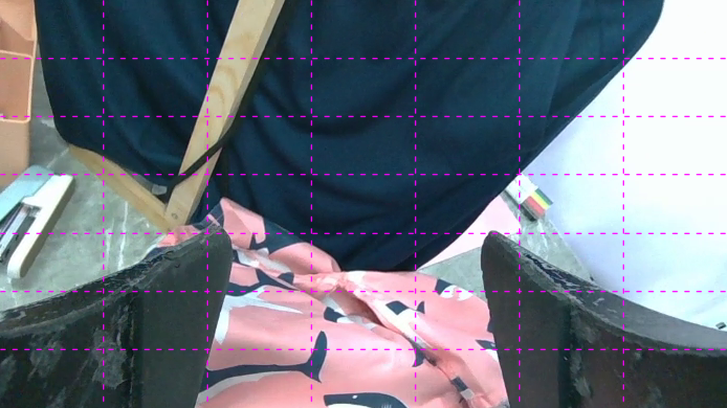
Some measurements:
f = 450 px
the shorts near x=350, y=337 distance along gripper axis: 4.9 centimeters
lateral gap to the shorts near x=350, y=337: left by 1.3 centimeters
